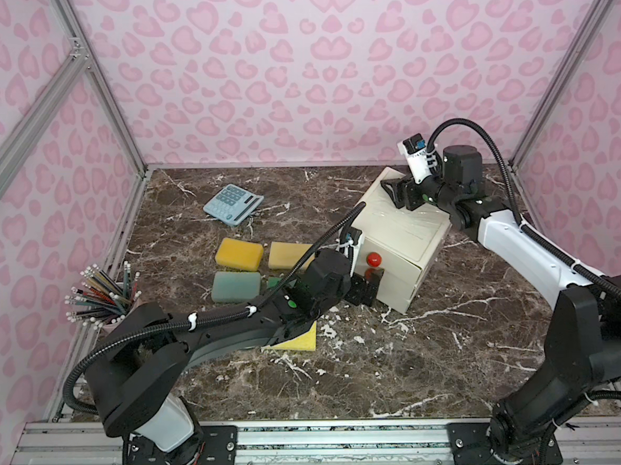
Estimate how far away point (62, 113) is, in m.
0.921
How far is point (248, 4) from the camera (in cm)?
90.9
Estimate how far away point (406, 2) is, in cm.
91.1
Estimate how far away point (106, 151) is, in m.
1.098
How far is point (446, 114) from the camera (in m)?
1.143
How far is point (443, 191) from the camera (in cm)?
74.7
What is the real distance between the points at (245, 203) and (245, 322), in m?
0.587
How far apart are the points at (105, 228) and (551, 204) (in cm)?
125.8
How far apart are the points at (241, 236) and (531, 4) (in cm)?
89.8
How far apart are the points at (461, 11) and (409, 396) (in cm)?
86.6
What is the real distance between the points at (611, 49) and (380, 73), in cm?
51.7
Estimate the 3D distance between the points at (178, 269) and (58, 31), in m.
0.615
